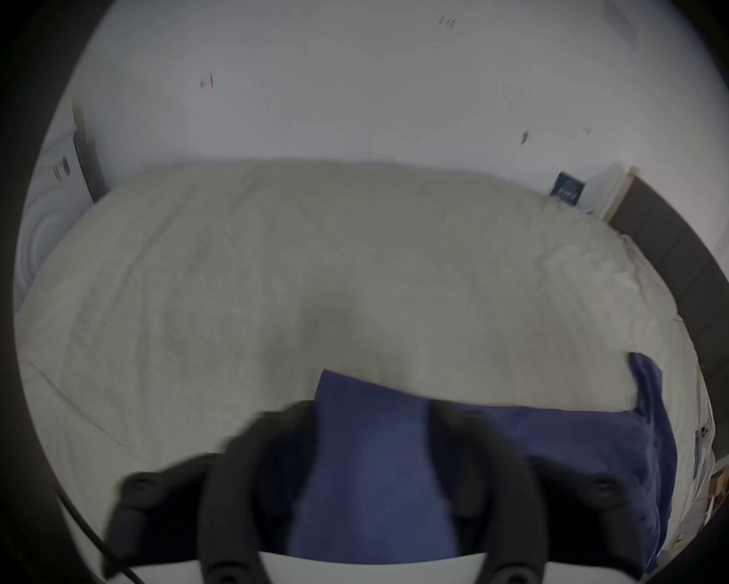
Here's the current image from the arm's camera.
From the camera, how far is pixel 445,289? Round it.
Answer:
0.27 metres
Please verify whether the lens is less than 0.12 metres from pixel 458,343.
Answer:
no
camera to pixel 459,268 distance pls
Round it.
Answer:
0.30 metres
